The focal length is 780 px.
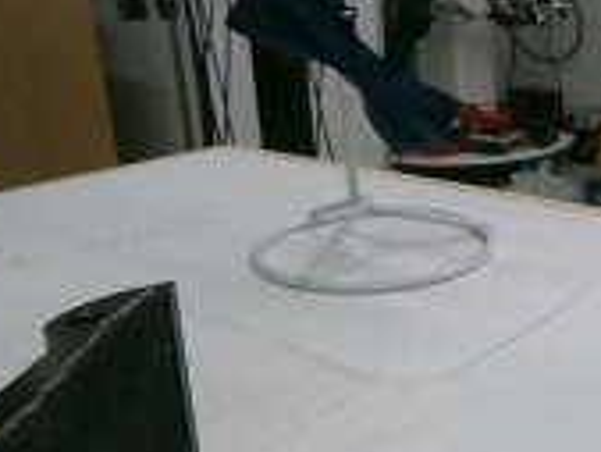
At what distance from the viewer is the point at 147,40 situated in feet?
7.948

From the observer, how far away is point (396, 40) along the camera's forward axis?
14.52 inches

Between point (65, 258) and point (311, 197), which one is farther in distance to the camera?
point (311, 197)

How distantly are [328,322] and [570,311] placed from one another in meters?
0.113

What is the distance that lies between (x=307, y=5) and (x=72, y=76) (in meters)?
1.891

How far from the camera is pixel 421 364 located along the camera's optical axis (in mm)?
312

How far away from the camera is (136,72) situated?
8.180ft

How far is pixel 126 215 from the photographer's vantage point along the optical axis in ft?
1.878

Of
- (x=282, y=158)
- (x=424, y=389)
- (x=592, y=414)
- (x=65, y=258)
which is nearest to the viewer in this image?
(x=592, y=414)

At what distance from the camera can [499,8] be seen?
3.114 metres

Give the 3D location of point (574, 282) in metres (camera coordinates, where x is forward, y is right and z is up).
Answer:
(0.374, 0.138, -0.028)

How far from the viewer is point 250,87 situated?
6.320 ft

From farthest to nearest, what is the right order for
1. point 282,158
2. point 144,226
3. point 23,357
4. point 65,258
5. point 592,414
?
1. point 282,158
2. point 144,226
3. point 65,258
4. point 23,357
5. point 592,414

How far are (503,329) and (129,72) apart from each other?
2.310m

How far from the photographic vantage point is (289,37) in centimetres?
35.6

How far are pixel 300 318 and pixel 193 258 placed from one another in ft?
0.387

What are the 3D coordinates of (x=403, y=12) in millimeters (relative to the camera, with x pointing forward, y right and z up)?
(362, 48, 98)

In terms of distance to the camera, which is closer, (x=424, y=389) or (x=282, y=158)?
(x=424, y=389)

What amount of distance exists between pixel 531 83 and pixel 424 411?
347.2cm

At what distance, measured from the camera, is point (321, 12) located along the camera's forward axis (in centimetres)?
34.3

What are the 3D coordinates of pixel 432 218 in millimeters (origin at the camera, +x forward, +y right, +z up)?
(490, 84, 5)

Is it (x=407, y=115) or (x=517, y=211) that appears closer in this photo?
(x=407, y=115)

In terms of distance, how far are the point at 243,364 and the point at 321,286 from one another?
8.1 centimetres
